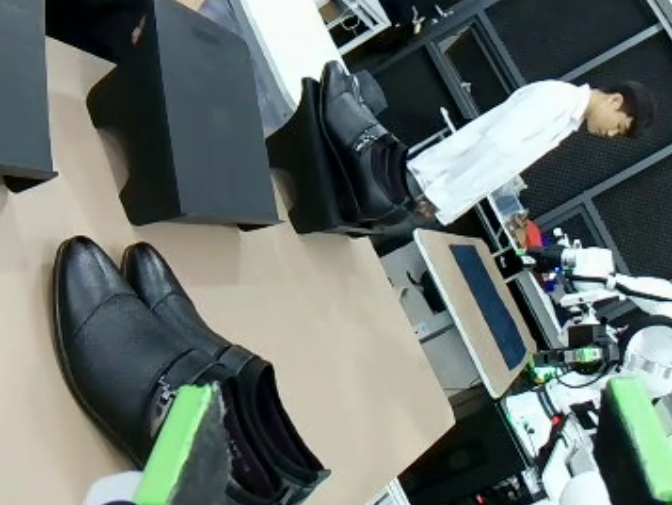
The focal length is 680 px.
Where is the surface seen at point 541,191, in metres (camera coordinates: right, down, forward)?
(1.467, -0.433, 4.728)

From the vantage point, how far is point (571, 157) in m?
4.624

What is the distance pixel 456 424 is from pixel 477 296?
21.49 inches

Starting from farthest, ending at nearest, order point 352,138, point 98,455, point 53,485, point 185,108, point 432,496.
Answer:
point 432,496
point 352,138
point 185,108
point 98,455
point 53,485

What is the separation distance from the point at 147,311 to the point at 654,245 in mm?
4466

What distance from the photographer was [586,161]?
4.577m

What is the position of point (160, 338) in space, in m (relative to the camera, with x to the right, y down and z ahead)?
(-0.137, 0.067, 0.519)

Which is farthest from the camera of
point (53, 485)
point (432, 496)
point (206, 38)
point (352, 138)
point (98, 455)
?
point (432, 496)

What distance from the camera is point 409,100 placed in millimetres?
5239

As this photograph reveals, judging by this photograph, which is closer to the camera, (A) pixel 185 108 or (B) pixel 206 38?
(A) pixel 185 108

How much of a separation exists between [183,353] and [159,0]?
15.44 inches

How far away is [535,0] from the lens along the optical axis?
4751mm

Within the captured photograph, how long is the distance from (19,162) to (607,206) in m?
4.574

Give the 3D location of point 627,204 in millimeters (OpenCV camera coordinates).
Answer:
(2026, -321, 4447)

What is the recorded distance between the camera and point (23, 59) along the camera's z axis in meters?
0.486

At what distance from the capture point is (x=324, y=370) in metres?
0.893

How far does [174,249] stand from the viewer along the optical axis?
722 millimetres

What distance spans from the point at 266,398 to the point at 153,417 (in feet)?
0.395

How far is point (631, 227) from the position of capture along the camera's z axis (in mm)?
4430

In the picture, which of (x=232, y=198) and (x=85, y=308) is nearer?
(x=85, y=308)

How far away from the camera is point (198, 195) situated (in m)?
0.687

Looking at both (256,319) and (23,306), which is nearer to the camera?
(23,306)

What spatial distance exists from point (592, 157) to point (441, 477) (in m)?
3.116
